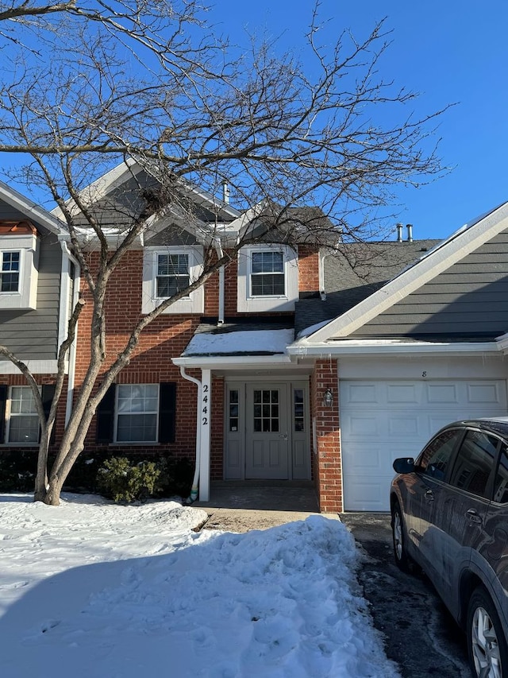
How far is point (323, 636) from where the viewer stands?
3422mm

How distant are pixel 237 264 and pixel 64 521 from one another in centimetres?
643

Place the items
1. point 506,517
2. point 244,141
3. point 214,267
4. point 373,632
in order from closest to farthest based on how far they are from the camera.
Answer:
1. point 506,517
2. point 373,632
3. point 244,141
4. point 214,267

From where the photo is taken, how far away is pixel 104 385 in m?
8.09

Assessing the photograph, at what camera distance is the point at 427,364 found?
316 inches

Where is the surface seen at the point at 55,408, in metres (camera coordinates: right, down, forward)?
(-3.36, 1.17, 8.24)

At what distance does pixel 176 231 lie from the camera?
10.9 m

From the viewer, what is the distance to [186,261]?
11.0m

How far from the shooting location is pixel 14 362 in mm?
8000

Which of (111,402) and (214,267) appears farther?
(111,402)

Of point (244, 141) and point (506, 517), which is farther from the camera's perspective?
point (244, 141)

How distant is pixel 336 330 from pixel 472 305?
2365 millimetres

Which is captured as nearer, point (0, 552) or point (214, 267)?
point (0, 552)

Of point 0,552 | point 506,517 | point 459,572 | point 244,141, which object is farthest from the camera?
point 244,141

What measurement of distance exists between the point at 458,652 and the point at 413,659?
37cm

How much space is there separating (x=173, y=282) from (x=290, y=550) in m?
7.19

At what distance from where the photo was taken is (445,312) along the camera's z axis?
8.14 m

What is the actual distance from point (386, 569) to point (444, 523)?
191cm

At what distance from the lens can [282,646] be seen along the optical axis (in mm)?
3268

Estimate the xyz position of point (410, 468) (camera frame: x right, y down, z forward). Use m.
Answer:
(1.49, 1.23, 4.63)

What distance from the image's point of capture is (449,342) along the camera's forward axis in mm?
7730

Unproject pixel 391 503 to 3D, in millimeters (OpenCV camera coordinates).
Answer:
(1571, 1875, 5543)

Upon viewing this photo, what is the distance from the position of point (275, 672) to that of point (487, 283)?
7208 mm
